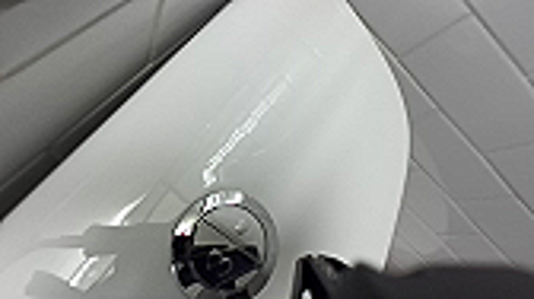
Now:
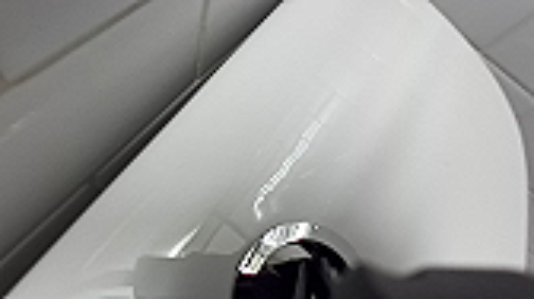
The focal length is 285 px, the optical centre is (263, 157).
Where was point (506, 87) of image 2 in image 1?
[414, 94]
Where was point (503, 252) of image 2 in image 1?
[379, 221]
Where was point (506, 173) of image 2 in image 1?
[392, 163]
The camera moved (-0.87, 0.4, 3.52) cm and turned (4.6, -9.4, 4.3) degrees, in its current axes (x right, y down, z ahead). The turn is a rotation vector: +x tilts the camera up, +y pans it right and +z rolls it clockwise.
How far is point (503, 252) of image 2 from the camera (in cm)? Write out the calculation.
Match in image 1: (379, 221)
Lens distortion: small
With the camera's turn undone = (379, 221) rotated by (-4.6, 9.4, -4.3) degrees = (447, 241)
Parallax in x = 447 − 503 = -56 px
Pixels from centre = 447 − 263 = 184 px
Depth = (focal length × move right − pixels from centre × move ahead) / parallax = (285 × (-0.87) − 184 × 3.52) / (-56) = (-247.95 − 647.68) / (-56) = -895.63 / (-56) = 16.0 cm
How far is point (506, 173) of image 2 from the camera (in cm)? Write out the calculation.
Match in image 1: (392, 163)
Lens distortion: small
With the camera's turn undone = (392, 163) rotated by (-4.6, 9.4, -4.3) degrees = (455, 175)
Parallax in x = 455 − 506 = -51 px
Pixels from centre = 455 − 263 = 192 px
Depth = (focal length × move right − pixels from centre × move ahead) / parallax = (285 × (-0.87) − 192 × 3.52) / (-51) = (-247.95 − 675.84) / (-51) = -923.79 / (-51) = 18.1 cm
